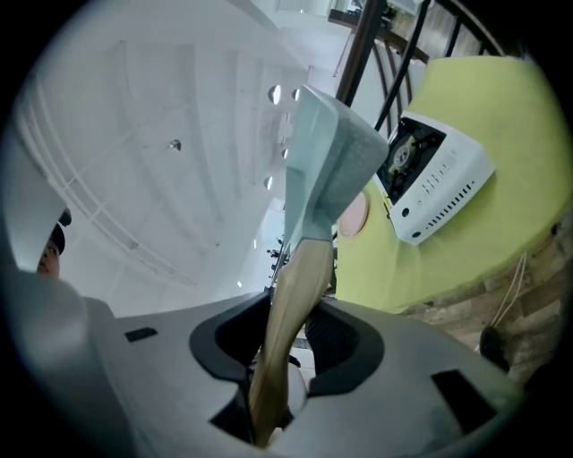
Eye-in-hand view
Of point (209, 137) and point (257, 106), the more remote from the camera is point (257, 106).
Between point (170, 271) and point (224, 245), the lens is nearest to point (170, 271).
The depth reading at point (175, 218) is 286 centimetres.
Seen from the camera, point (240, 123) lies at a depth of 397 centimetres.
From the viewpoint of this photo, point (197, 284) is 411 centimetres away.
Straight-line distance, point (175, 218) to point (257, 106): 506 centimetres.
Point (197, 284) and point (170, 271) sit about 153 centimetres from each other.
